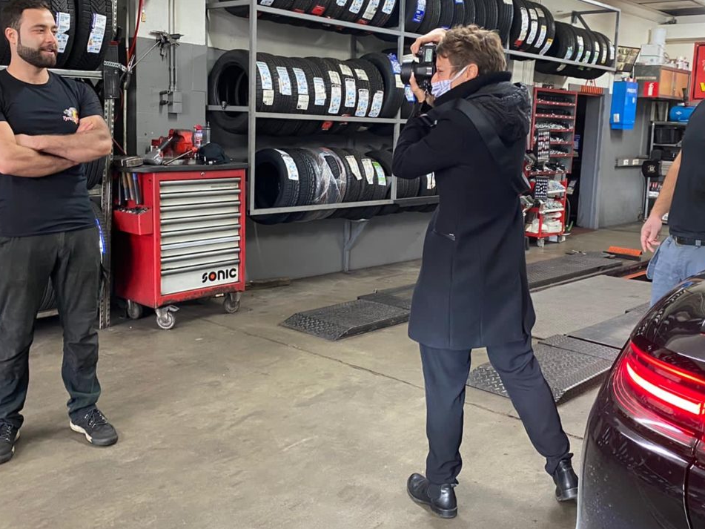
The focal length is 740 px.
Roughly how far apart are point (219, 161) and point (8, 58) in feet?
4.59

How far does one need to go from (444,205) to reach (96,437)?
1760 mm

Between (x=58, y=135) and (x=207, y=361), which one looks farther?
(x=207, y=361)

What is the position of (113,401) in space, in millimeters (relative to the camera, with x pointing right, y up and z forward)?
(-1133, -644, 3521)

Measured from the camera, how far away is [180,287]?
15.5 ft

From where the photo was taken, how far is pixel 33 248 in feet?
9.30

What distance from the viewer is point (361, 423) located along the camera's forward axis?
3.34 m

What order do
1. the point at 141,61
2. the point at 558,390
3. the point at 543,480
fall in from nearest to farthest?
the point at 543,480 → the point at 558,390 → the point at 141,61

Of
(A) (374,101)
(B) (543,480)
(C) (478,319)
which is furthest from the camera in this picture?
(A) (374,101)

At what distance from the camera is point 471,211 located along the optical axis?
2275mm

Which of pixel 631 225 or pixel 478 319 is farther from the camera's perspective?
pixel 631 225

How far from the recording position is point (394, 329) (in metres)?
4.86

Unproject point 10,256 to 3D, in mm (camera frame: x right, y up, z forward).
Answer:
(-1310, 32, 2828)

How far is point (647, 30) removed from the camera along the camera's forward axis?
12.1m

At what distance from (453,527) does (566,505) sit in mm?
442

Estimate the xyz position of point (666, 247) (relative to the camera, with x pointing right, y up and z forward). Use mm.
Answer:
(1325, 73, 3106)

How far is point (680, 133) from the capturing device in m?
11.6

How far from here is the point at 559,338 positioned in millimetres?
4722

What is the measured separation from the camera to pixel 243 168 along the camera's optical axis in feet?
16.2

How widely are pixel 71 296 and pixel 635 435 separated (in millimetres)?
2401

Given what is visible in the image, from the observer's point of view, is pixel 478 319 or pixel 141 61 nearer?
pixel 478 319

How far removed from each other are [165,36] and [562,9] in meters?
6.43

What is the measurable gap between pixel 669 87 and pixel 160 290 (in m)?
9.50
